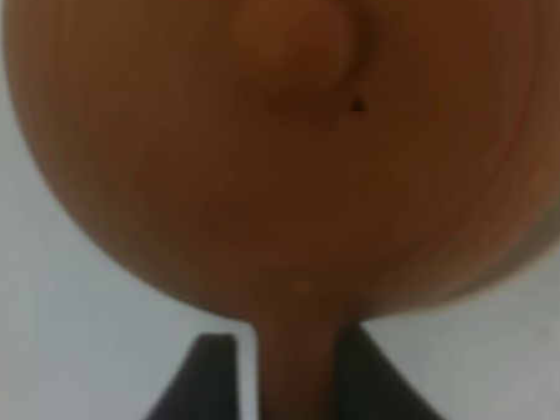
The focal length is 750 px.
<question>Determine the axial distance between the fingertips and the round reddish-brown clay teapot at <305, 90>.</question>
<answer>approx. 1.8 in</answer>
